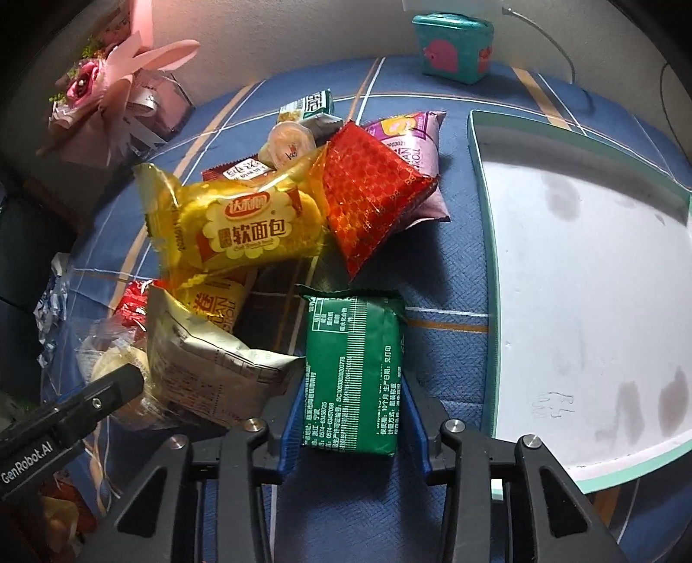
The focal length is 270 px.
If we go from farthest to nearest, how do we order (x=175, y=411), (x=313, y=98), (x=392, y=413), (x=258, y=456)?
(x=313, y=98) > (x=175, y=411) > (x=392, y=413) > (x=258, y=456)

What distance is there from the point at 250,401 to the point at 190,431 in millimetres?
75

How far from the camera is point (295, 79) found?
283 millimetres

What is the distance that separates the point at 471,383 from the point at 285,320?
0.10 metres

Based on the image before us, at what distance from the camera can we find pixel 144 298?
0.16 metres

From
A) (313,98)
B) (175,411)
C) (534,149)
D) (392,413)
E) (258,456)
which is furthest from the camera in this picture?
(313,98)

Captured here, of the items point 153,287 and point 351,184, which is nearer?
point 153,287

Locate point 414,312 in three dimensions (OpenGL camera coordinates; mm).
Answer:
(33, -4, -134)

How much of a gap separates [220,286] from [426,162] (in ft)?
0.42

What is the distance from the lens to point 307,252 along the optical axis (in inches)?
5.24

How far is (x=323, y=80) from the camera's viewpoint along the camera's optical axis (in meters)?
0.26

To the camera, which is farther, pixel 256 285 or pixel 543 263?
pixel 256 285

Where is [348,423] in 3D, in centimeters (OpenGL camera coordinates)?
(-0.1, -4.8, -10.0)

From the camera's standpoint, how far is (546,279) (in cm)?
12.0

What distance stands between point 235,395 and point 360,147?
0.15 meters

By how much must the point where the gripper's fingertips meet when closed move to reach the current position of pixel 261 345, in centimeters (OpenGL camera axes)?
(-5.3, 1.3, -1.8)

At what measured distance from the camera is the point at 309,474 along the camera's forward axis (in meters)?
0.12

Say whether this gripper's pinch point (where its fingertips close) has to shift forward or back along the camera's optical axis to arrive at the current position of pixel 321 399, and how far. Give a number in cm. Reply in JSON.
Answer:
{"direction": "back", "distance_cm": 2.5}

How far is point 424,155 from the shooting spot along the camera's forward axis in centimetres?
12.8

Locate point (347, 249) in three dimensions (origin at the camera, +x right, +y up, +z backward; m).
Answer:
(-0.001, 0.026, -0.124)

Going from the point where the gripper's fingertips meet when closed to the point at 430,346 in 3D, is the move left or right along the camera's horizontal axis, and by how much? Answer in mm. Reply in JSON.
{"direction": "right", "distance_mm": 38}

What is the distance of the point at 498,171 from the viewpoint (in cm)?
14.9

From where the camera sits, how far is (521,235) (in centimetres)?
13.2

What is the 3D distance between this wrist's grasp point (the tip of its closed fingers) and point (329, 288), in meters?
0.05

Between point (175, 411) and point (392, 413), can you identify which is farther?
point (175, 411)

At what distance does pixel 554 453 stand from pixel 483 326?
82 millimetres

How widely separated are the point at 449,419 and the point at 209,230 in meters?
0.12
